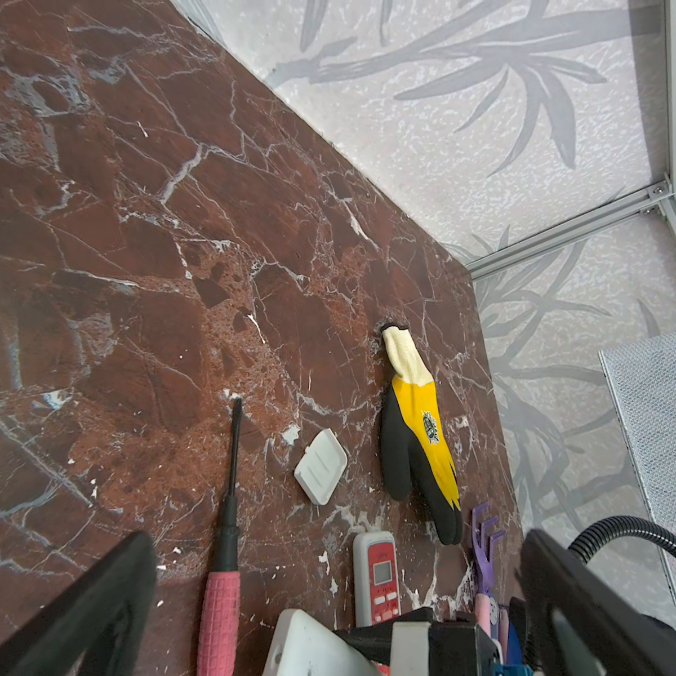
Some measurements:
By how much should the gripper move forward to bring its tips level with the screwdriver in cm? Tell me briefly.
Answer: Looks like 6.2 cm.
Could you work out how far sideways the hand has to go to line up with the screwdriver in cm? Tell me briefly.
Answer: 6.8 cm left, roughly.
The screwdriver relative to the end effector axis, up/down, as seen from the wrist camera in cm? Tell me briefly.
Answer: 15.9 cm down in the tool frame.
